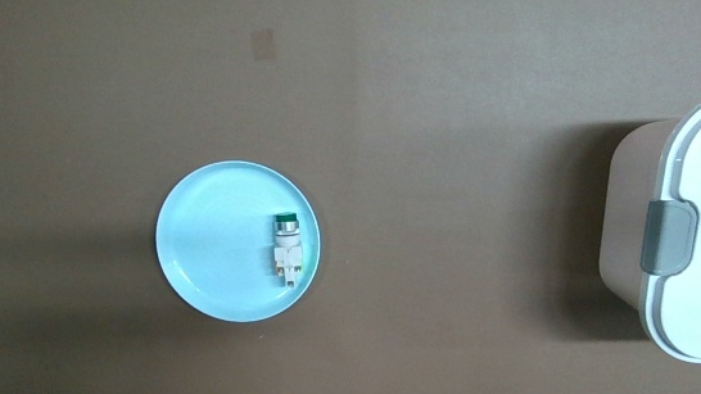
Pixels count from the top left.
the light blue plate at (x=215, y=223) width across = 18.5 centimetres
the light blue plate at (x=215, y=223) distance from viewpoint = 56.7 centimetres
